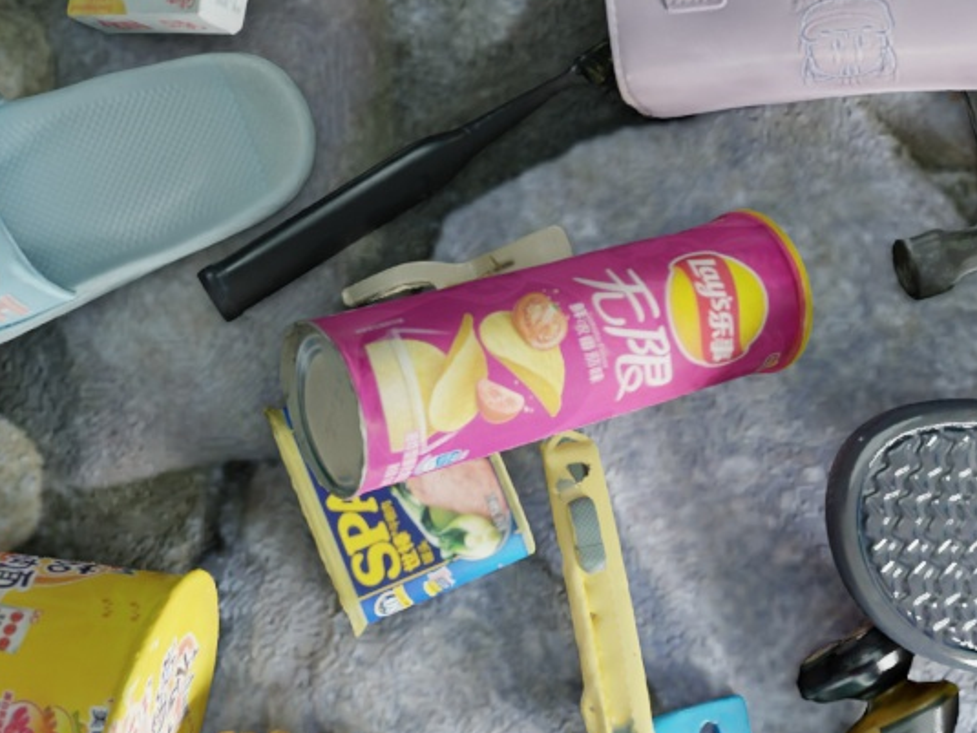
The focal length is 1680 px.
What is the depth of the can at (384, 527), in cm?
70.5
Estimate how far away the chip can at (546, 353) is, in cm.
66.6
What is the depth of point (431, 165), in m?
0.720
